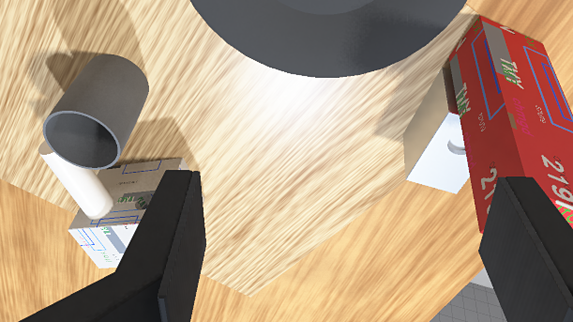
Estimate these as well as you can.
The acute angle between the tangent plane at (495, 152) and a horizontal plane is 90 degrees.
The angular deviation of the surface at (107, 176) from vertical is 0 degrees.
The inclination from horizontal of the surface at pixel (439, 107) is 90 degrees.
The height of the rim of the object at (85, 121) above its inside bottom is 62 mm.
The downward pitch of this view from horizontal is 45 degrees.
